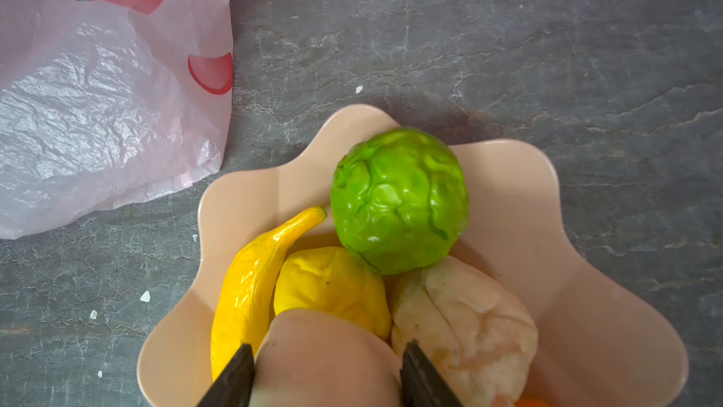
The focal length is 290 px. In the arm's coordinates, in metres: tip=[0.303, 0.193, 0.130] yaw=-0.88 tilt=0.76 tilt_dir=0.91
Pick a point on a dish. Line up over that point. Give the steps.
Dish: at (609, 349)
Where the gripper would land: (321, 363)
Offset right in the picture ~ 0.125 m
Offset up in the picture ~ -0.005 m (measured parallel to the ground, though from here the point appears above the landing spot)
Picture right, in the arm's axes = (cos(yaw), sin(yaw)) = (cos(-0.88), sin(-0.88)) = (0.637, -0.771)
Picture up, in the arm's axes = (-sin(yaw), cos(yaw)) = (0.771, 0.637)
Move = offset right * picture right + offset up * picture up = 0.125 * (0.637, -0.771) + (-0.005) * (0.771, 0.637) = (0.076, -0.100) m
New position = tip + move = (0.303, 0.193) + (0.076, -0.100) = (0.379, 0.093) m
Length of the move = sqrt(0.076**2 + (-0.100)**2) = 0.126 m
Already lined up (within 0.02 m)? 0.126 >= 0.02, so no
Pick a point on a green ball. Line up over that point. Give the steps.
Green ball: at (400, 199)
Where the gripper would land: (321, 363)
Offset right in the picture ~ 0.030 m
Offset up in the picture ~ 0.055 m
Picture right, in the arm's axes = (cos(yaw), sin(yaw)) = (cos(-0.88), sin(-0.88)) = (0.637, -0.771)
Picture up, in the arm's axes = (-sin(yaw), cos(yaw)) = (0.771, 0.637)
Move = offset right * picture right + offset up * picture up = 0.030 * (0.637, -0.771) + 0.055 * (0.771, 0.637) = (0.062, 0.012) m
New position = tip + move = (0.303, 0.193) + (0.062, 0.012) = (0.365, 0.205) m
Length of the move = sqrt(0.062**2 + 0.012**2) = 0.063 m
Already lined up (within 0.02 m)? 0.063 >= 0.02, so no
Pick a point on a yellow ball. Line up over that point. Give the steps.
Yellow ball: at (328, 282)
Where the gripper would land: (321, 363)
Offset right in the picture ~ -0.007 m (measured parallel to the ground, though from here the point appears right of the landing spot)
Offset up in the picture ~ 0.024 m
Picture right, in the arm's axes = (cos(yaw), sin(yaw)) = (cos(-0.88), sin(-0.88)) = (0.637, -0.771)
Picture up, in the arm's axes = (-sin(yaw), cos(yaw)) = (0.771, 0.637)
Move = offset right * picture right + offset up * picture up = -0.007 * (0.637, -0.771) + 0.024 * (0.771, 0.637) = (0.014, 0.021) m
New position = tip + move = (0.303, 0.193) + (0.014, 0.021) = (0.317, 0.214) m
Length of the move = sqrt(0.014**2 + 0.021**2) = 0.025 m
Already lined up (within 0.02 m)? 0.025 >= 0.02, so no
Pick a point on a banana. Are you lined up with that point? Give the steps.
Banana: at (248, 278)
Where the gripper would land: (321, 363)
Offset right in the picture ~ -0.054 m
Offset up in the picture ~ 0.027 m
Picture right, in the arm's axes = (cos(yaw), sin(yaw)) = (cos(-0.88), sin(-0.88)) = (0.637, -0.771)
Picture up, in the arm's axes = (-sin(yaw), cos(yaw)) = (0.771, 0.637)
Move = offset right * picture right + offset up * picture up = -0.054 * (0.637, -0.771) + 0.027 * (0.771, 0.637) = (-0.014, 0.059) m
New position = tip + move = (0.303, 0.193) + (-0.014, 0.059) = (0.289, 0.252) m
Length of the move = sqrt((-0.014)**2 + 0.059**2) = 0.061 m
Lined up (within 0.02 m)? 0.061 >= 0.02, so no
